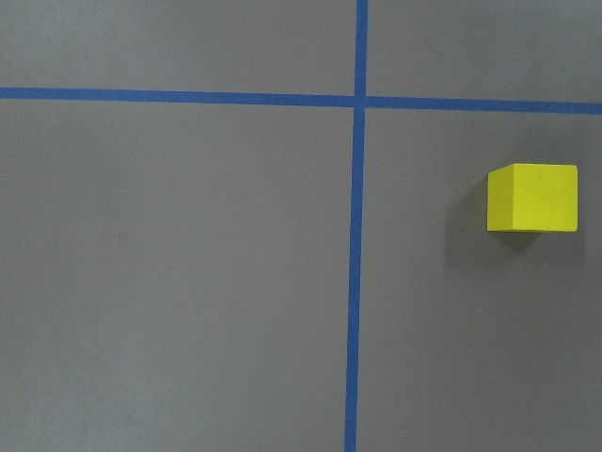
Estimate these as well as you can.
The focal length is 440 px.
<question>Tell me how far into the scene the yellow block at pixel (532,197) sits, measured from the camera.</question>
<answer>roughly 0.330 m</answer>
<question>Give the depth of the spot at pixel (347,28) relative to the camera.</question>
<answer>roughly 0.382 m</answer>
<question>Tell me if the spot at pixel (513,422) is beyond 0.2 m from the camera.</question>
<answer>yep</answer>
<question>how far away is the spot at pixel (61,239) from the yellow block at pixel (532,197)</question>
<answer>roughly 0.388 m</answer>
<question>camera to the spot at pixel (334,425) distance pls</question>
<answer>roughly 0.378 m</answer>
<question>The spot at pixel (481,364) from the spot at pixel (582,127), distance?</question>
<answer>roughly 0.225 m</answer>
